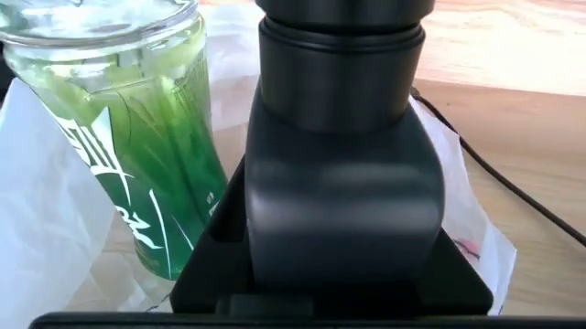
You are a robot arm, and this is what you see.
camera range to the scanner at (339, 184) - 2.2 inches.
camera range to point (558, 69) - 12.9 inches.
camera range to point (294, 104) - 2.4 inches.
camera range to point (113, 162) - 4.9 inches.
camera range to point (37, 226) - 6.0 inches.
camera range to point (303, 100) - 2.4 inches.
